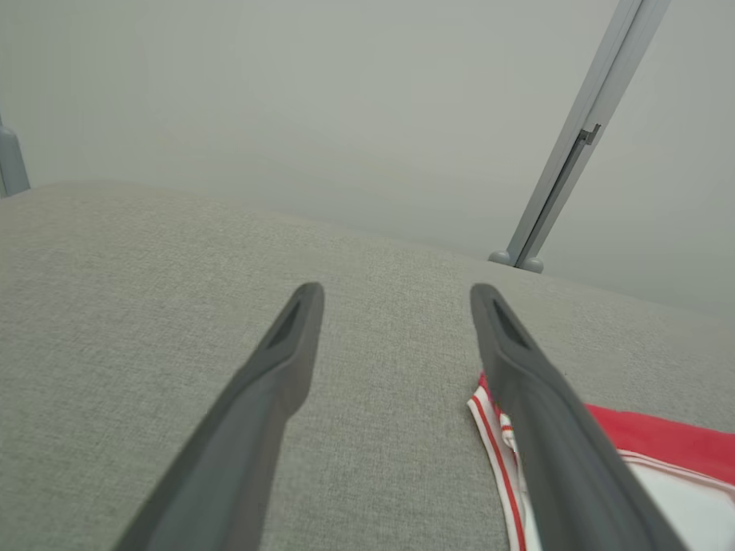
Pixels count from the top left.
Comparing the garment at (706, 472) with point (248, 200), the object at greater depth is point (248, 200).
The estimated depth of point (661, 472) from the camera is 22 cm.
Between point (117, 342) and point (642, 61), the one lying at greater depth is point (642, 61).
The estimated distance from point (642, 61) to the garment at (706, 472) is 59 cm.
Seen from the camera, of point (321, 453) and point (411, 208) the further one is point (411, 208).
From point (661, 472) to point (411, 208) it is 57 cm.
